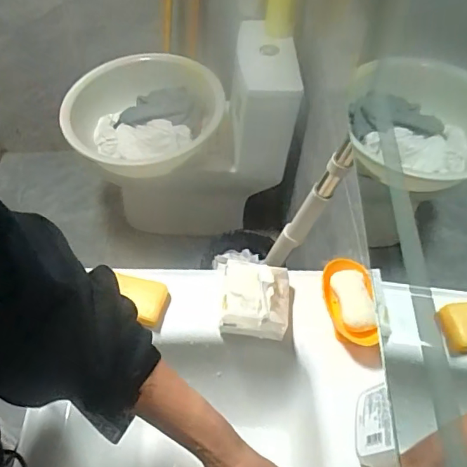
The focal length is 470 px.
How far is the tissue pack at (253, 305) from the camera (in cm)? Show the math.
Endpoints: (253, 263), (253, 337)
Physical size ≈ 10.2 cm
Size in the image = 337 - 263 = 74 px
Depth = focal length * physical size / size in the image = 470 * 10.2 / 74 = 64.8 cm
